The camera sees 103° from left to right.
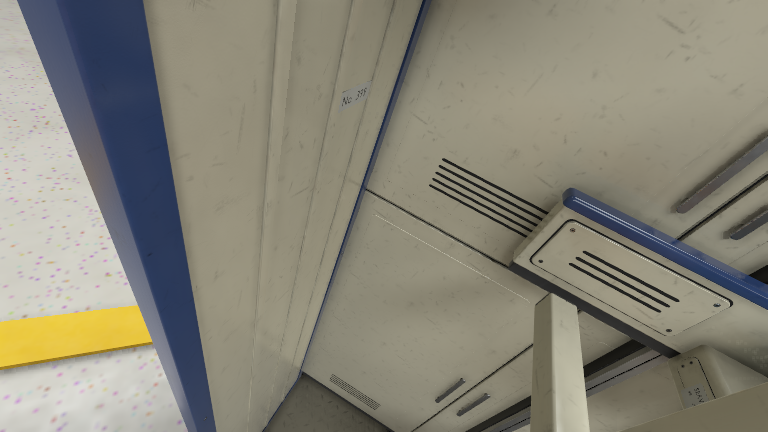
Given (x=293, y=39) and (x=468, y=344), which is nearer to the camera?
(x=293, y=39)

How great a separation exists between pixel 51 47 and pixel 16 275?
1.58 meters

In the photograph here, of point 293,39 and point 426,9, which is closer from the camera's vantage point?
point 293,39

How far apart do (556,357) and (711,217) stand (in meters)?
0.23

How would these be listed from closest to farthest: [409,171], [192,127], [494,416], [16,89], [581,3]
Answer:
[192,127] < [581,3] < [409,171] < [494,416] < [16,89]

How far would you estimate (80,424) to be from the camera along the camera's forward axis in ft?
2.85

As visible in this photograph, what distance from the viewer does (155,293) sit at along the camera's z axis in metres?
0.16

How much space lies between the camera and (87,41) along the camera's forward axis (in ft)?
0.28

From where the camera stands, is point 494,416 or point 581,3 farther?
point 494,416

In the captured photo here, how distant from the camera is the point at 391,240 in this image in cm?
51.8

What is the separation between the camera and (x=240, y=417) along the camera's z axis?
51.1 centimetres

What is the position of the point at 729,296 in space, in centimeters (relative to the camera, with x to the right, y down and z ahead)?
(34.3, 8.0, 30.5)

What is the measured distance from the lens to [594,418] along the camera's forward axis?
544 mm

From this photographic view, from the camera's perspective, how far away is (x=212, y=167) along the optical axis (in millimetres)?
159

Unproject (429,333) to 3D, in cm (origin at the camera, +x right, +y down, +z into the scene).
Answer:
(9.0, 23.2, 60.7)

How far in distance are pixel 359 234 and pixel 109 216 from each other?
41.9 cm

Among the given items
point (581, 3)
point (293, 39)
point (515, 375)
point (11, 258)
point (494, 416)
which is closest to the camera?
point (293, 39)

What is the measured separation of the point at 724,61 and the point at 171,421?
1.37m

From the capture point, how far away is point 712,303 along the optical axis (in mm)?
312

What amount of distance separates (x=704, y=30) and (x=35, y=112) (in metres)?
2.59

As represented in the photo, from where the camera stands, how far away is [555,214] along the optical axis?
0.34 meters

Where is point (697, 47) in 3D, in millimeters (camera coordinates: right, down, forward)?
(266, -143, 261)

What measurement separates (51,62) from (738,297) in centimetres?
51.0
